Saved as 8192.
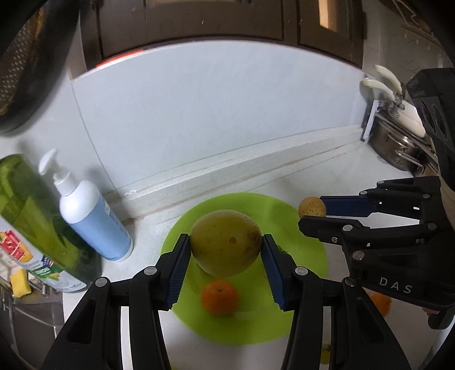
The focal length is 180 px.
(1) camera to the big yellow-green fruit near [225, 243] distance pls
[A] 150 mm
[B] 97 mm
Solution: B
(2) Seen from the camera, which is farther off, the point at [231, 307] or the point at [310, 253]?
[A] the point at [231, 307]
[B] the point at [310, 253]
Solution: B
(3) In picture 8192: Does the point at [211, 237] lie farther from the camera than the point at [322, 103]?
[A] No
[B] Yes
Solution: A
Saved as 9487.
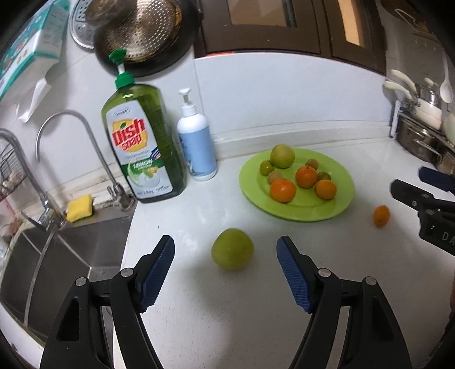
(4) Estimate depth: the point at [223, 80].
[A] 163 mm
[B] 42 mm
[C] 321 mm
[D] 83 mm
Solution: C
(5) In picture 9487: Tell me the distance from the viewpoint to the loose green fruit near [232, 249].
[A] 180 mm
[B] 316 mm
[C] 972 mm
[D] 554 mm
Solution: A
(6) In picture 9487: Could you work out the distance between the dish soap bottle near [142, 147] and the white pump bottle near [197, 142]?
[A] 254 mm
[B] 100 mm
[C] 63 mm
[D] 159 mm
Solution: B
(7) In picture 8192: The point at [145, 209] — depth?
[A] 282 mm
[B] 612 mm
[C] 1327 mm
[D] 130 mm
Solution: A
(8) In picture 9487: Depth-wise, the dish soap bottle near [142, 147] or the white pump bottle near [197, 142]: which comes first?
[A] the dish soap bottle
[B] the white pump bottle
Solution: A
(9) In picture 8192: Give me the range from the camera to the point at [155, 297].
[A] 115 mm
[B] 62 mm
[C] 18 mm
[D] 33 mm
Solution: B
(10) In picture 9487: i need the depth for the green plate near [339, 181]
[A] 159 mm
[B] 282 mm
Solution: B
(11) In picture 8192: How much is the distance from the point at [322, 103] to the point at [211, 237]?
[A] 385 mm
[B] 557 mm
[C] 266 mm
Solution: A
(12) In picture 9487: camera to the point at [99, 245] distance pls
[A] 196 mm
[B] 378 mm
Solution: B
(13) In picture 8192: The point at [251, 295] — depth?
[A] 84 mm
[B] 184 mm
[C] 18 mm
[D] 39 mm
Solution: B
